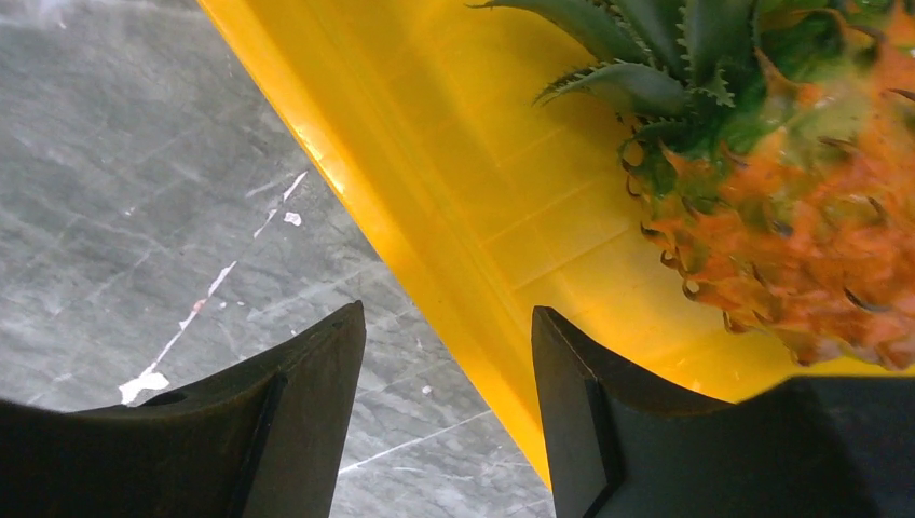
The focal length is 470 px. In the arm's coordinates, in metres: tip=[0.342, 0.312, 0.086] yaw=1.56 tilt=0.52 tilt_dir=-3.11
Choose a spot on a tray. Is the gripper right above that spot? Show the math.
Tray: pixel (464, 194)
Where the gripper would land: (450, 297)
Gap right in the picture ≈ 0.003 m
Gap up in the picture ≈ 0.023 m
Picture right, in the arm's axes = (cos(yaw), sin(yaw)) = (cos(1.56), sin(1.56)) = (0.011, 1.000)
Picture up, in the arm's axes = (-sin(yaw), cos(yaw)) = (-1.000, 0.011)
Move = gap right * picture right + gap up * picture up = 0.003 * (0.011, 1.000) + 0.023 * (-1.000, 0.011) = (-0.023, 0.003) m
Goal = tip + move = (0.342, 0.312) + (-0.023, 0.003) = (0.319, 0.315) m
Length of the move = sqrt((-0.023)^2 + 0.003^2) = 0.023 m
Lined up (within 0.02 m)? 0.023 >= 0.02, so no
